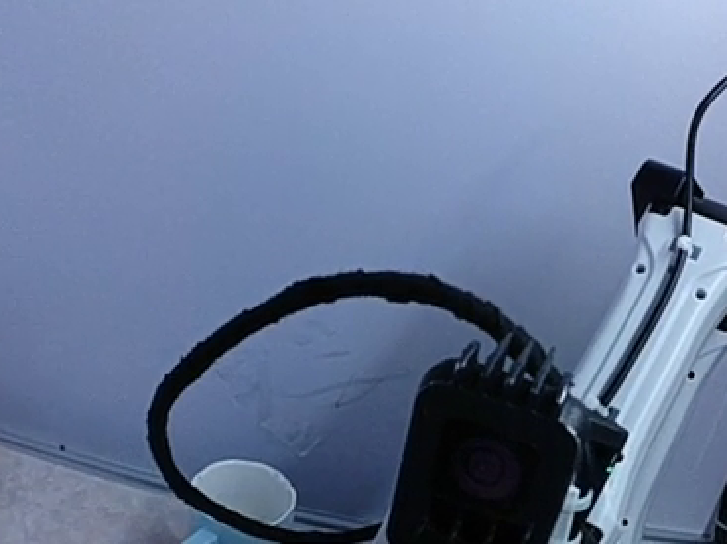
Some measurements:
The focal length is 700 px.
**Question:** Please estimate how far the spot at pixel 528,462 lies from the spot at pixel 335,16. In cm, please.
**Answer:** 50.3 centimetres

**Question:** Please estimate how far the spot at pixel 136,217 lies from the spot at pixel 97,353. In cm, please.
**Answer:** 16.1 centimetres

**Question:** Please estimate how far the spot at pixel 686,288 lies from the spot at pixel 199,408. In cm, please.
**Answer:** 53.1 centimetres

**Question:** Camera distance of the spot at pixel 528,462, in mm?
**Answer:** 131 millimetres

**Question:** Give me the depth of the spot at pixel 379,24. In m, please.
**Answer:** 0.560 metres

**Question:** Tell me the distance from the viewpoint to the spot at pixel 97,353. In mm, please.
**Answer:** 702 millimetres

